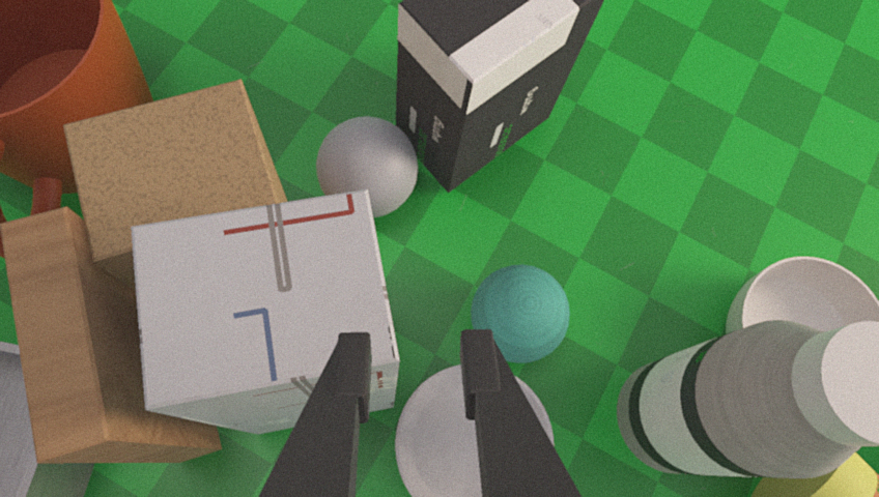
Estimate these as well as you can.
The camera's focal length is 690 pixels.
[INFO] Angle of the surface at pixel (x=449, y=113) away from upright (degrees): 0
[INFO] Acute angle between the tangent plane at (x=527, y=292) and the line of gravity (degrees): 78
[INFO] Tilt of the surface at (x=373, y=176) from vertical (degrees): 55
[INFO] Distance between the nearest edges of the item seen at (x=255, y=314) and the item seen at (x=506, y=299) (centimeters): 3.7
